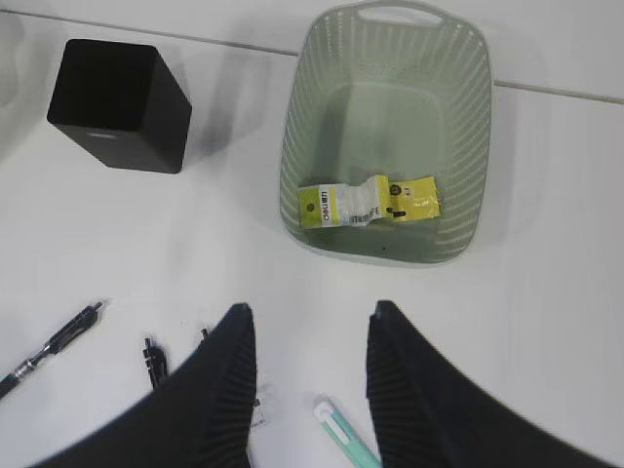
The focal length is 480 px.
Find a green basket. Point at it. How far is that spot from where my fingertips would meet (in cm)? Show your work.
Where the fingertips would meet: at (308, 315), depth: about 12.1 cm
Green basket: at (391, 99), depth: about 47.0 cm
Forward = object depth - fingertip depth = 47.0 - 12.1 = 34.9 cm
Right of the fingertips: about 7.8 cm
Down from the fingertips: about -13.9 cm
Straight-line distance = sqrt(forward^2 + right^2 + down^2) = sqrt(34.9^2 + 7.8^2 + (-13.9)^2) = 38.4 cm
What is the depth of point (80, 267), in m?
0.447
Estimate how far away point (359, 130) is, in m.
0.464
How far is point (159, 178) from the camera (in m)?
0.464
